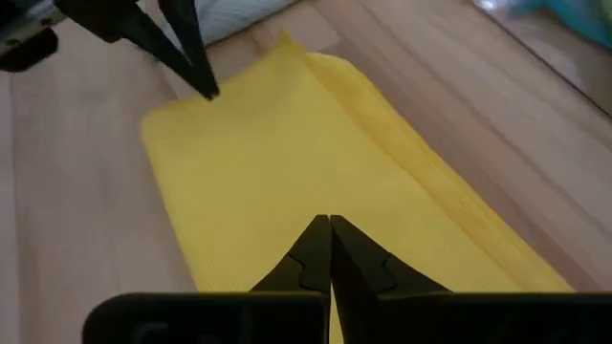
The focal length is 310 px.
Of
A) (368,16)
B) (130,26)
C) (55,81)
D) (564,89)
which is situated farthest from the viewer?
(55,81)

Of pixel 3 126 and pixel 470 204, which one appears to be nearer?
pixel 470 204

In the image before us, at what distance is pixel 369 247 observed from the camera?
0.259 ft

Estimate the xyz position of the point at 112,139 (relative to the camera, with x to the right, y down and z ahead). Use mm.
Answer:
(-150, -26, 238)

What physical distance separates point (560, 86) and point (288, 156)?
6.91 inches

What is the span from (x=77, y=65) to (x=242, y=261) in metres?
0.262

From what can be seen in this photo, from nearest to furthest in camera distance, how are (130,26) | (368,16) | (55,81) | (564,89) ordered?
(130,26)
(564,89)
(368,16)
(55,81)

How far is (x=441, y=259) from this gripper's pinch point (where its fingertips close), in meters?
0.080

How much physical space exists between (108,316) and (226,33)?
27.1 cm

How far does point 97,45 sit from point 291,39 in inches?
7.81

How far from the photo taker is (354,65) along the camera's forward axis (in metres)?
0.229

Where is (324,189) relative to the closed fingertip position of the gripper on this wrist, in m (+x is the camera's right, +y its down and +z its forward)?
(0.000, -0.009, 0.078)

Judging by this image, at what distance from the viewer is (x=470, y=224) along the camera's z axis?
163 millimetres

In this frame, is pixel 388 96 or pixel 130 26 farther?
pixel 388 96

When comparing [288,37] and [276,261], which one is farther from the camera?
[288,37]

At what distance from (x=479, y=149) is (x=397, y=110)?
0.181 ft

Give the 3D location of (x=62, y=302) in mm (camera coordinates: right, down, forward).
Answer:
(-146, 77, 184)

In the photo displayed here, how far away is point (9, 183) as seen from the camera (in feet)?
0.773

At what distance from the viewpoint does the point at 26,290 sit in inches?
7.54

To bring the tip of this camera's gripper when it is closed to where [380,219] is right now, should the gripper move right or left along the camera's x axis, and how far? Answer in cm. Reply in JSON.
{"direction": "right", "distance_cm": 3.0}

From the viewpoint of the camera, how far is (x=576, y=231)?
15.3cm

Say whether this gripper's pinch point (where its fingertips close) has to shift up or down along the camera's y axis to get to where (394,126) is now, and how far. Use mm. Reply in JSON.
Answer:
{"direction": "up", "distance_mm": 49}

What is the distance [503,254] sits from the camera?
154 mm

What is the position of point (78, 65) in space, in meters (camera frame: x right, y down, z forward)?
(-0.215, -0.102, 0.290)

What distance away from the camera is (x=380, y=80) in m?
0.218

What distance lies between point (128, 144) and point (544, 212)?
10.67 inches

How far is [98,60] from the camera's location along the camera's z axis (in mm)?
288
